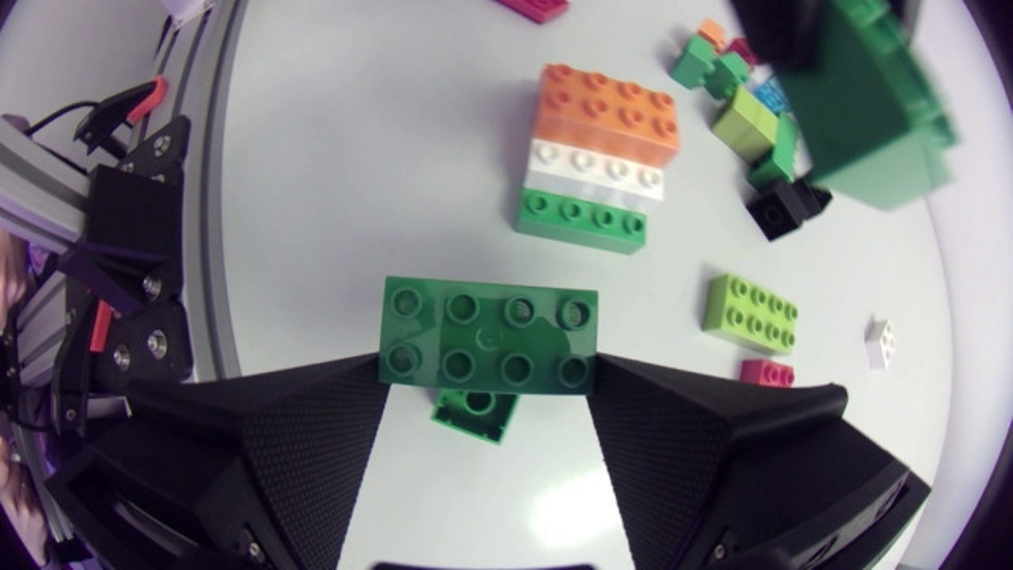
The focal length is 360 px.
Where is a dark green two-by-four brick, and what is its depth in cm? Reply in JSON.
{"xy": [493, 336], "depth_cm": 11.0}
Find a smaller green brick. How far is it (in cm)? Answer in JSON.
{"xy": [477, 410], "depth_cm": 14.1}
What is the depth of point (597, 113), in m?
0.130
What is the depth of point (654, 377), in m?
0.073
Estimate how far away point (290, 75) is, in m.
0.203
